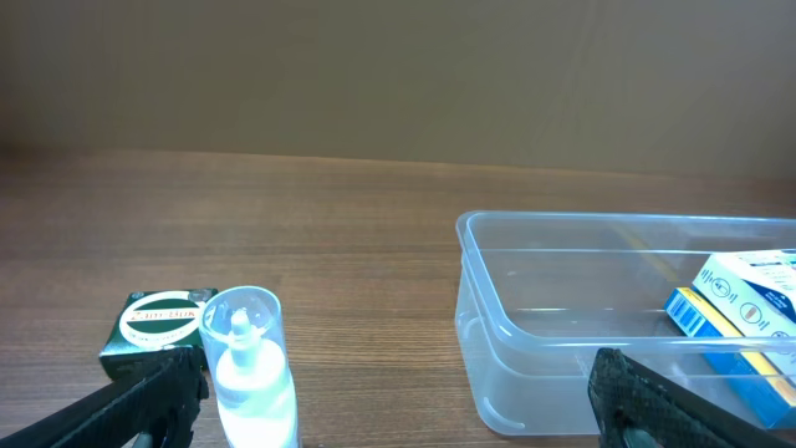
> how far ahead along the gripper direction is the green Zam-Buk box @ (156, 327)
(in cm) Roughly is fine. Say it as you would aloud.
Fifteen centimetres
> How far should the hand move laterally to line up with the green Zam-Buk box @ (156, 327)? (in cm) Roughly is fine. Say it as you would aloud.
Seventeen centimetres to the left
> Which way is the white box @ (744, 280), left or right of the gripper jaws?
Right
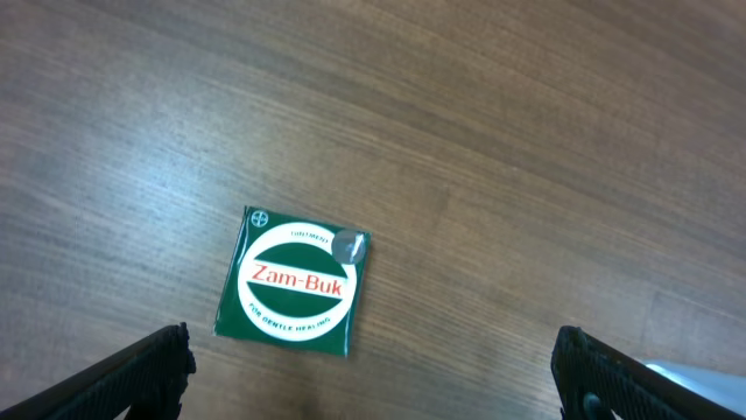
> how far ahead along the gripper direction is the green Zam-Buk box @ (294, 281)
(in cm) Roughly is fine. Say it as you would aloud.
Eight centimetres
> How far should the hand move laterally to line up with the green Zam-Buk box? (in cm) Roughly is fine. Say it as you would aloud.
Four centimetres to the left
